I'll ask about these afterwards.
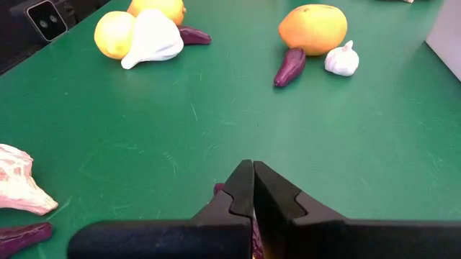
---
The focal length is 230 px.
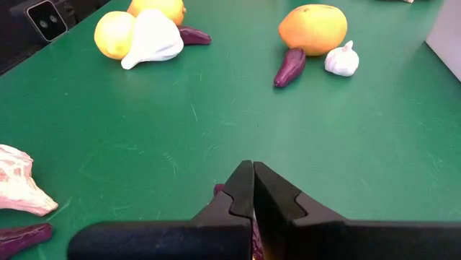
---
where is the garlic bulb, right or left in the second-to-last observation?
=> right
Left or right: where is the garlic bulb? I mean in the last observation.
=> right
